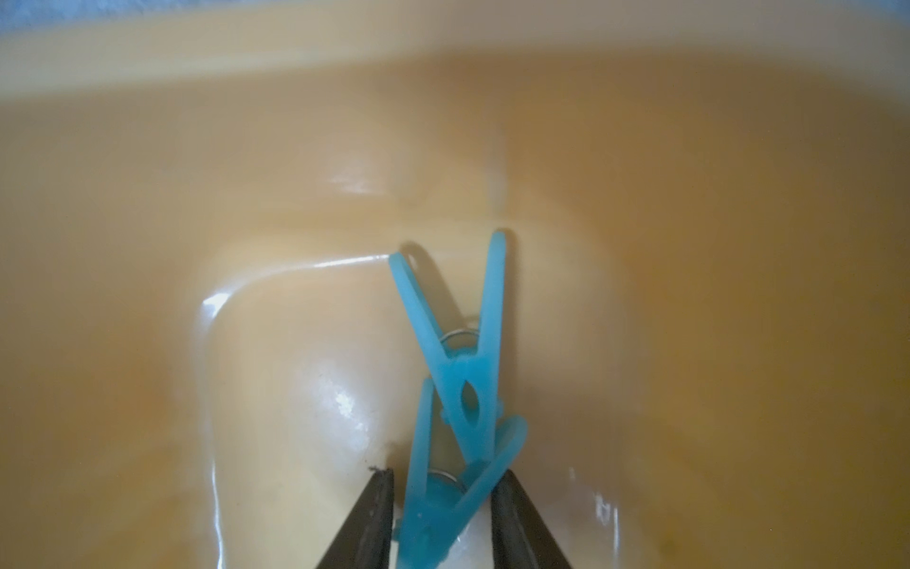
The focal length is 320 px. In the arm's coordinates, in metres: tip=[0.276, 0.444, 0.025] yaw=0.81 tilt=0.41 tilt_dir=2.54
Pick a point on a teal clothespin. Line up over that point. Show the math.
Teal clothespin: at (432, 511)
Going straight down, the gripper lands at: (443, 484)
Error right in the image ≈ -0.003 m
Error up in the image ≈ 0.000 m
Image right, in the arm's axes = (cos(yaw), sin(yaw)) = (cos(0.81), sin(0.81)) = (0.689, 0.724)
Image up, in the arm's axes = (-sin(yaw), cos(yaw)) = (-0.724, 0.689)
Move = error right × image right + error up × image up = -0.003 × (0.689, 0.724) + 0.000 × (-0.724, 0.689) = (-0.002, -0.002) m
Goal = tip + move = (0.276, 0.444) + (-0.002, -0.002) = (0.274, 0.442) m
Distance to move = √((-0.002)² + (-0.002)²) = 0.003 m
Already lined up (within 0.02 m)? 0.003 < 0.02, so yes
